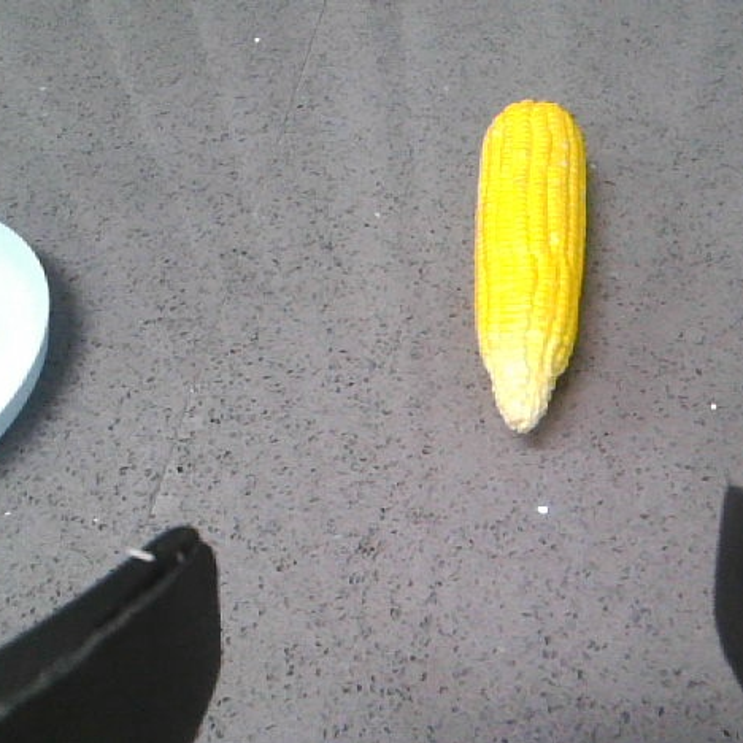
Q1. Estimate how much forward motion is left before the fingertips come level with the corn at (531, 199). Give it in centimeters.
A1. Projected onto the approach axis, the distance from the fingertips to the corn at (531, 199) comes to 24.5 centimeters.

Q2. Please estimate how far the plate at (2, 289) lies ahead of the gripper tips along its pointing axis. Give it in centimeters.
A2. Measured along the approach axis, the fingertips are short of the plate at (2, 289) by 25.1 centimeters.

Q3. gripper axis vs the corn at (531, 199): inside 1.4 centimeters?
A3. no

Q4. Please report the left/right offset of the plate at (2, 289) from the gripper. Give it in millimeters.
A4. To line the gripper up with the plate at (2, 289), it needs to move 213 millimeters left.

